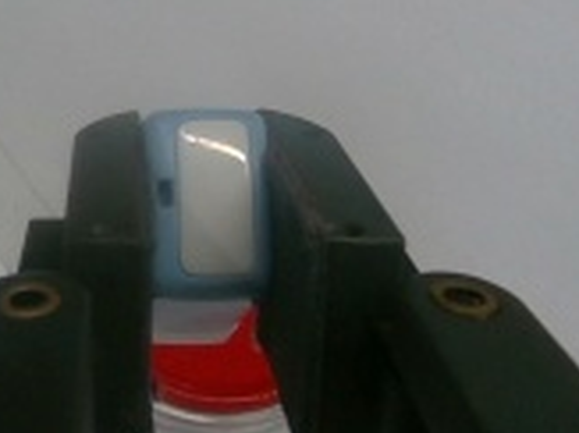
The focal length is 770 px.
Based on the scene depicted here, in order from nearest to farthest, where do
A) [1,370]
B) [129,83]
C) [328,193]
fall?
1. [1,370]
2. [328,193]
3. [129,83]

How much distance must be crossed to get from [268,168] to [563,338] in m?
0.159

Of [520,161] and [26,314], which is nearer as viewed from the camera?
[26,314]

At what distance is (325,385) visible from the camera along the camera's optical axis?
0.271 feet

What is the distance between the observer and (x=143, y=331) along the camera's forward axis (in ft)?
0.259

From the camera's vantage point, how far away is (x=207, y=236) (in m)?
0.092

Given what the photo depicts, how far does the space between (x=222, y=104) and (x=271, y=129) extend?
162 mm

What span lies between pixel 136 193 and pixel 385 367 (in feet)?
0.102

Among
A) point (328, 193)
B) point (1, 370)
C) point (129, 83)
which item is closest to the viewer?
point (1, 370)

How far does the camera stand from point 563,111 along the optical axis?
276mm

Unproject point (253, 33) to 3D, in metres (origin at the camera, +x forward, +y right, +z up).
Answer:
(0.276, -0.013, 0.066)

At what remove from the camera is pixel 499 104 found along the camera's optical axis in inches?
10.76

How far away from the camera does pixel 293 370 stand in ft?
0.282

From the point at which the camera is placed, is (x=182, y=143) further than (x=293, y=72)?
No

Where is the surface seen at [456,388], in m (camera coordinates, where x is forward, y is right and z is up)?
(0.066, 0.013, -0.013)

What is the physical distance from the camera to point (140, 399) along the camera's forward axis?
80 millimetres

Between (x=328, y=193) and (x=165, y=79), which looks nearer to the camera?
(x=328, y=193)

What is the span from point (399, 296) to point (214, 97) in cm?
18.9

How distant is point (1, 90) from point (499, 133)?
16.5cm

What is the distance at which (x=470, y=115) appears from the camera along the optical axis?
0.882ft

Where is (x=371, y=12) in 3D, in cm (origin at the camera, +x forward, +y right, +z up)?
(29.0, 2.9, 7.5)

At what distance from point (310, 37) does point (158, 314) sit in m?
0.199

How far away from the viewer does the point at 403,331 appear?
7.6 cm
